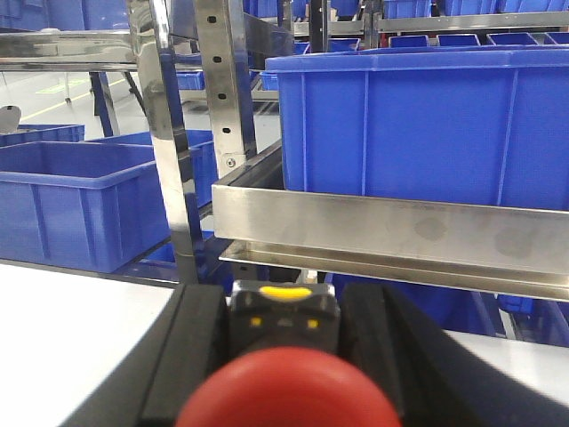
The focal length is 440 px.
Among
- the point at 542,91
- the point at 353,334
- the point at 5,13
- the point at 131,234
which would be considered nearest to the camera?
the point at 353,334

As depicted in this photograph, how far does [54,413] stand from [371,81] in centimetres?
47.8

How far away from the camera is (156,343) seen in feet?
0.287

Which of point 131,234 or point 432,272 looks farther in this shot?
point 131,234

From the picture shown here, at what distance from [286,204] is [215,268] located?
333 mm

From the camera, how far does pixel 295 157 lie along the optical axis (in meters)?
0.504

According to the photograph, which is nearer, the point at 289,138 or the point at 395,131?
the point at 395,131

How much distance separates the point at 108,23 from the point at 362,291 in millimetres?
1080

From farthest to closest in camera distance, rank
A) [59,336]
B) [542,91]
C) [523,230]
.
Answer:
[59,336], [523,230], [542,91]

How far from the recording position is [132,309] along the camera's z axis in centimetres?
60.8

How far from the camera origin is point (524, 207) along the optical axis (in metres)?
0.450

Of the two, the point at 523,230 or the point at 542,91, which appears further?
the point at 523,230

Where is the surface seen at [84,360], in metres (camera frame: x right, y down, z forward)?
(-0.238, 0.191, 0.528)

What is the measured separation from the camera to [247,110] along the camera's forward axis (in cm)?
63.9

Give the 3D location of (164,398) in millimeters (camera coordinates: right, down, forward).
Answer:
(-20, 32, 73)

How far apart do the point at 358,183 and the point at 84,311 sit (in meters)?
0.413

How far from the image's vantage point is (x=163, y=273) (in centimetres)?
79.0

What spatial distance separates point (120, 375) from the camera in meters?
0.078

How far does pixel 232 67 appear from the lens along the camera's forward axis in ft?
1.933

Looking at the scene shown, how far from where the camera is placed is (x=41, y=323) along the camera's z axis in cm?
59.2

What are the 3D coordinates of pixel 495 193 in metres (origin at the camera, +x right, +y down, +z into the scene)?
(0.217, -0.007, 0.455)

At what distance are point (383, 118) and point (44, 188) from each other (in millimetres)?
581

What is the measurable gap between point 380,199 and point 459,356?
0.404 metres
